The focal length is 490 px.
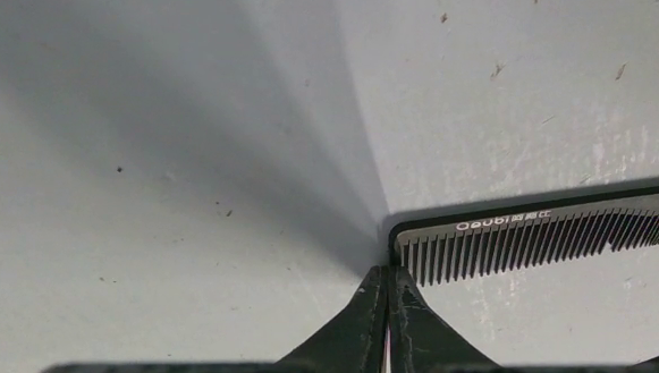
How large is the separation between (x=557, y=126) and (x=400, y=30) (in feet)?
0.177

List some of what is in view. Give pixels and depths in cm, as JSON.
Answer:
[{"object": "comb", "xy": [611, 226], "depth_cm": 15.3}]

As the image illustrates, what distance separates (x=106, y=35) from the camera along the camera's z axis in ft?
0.339

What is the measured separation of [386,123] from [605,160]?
7.1cm

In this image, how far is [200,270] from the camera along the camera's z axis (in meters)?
0.139

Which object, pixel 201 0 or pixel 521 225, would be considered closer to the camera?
pixel 201 0

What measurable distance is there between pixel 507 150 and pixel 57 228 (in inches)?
4.57

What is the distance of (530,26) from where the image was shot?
112 mm

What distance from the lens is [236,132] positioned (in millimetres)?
118

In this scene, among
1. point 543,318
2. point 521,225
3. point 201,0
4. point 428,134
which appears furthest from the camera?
point 543,318

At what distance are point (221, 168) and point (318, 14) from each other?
4.3 centimetres

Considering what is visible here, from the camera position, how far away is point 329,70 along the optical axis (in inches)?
4.43

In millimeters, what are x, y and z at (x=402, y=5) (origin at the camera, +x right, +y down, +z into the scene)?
(16, -39, 106)

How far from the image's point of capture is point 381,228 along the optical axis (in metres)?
0.140

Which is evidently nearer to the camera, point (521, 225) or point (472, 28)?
point (472, 28)

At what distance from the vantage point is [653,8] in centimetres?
11.3

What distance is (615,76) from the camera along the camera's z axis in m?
0.122

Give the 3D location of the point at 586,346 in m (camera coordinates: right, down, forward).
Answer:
(0.110, 0.069, 0.193)
